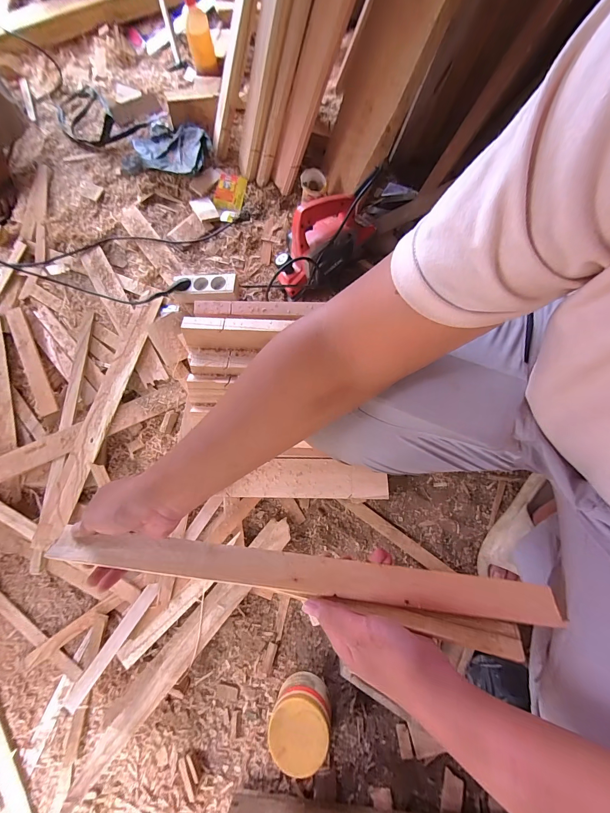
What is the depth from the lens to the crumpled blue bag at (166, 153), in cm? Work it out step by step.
Edges: (126, 156), (209, 158)
True size parallel to the image plane ≈ 23.5 cm
Size in pixels = √((209 - 126)² + (158 - 156)²) = 83 px
Focal length ≈ 310 px
Distance from the camera = focal length × true size / size in pixels = 310 × 23.5 / 83 = 87.8 cm
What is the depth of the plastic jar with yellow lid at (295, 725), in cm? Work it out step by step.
Edges: (300, 671), (300, 779)
True size parallel to the image plane ≈ 19.2 cm
Size in pixels = 779 - 671 = 108 px
Distance from the camera = focal length × true size / size in pixels = 310 × 19.2 / 108 = 55.1 cm
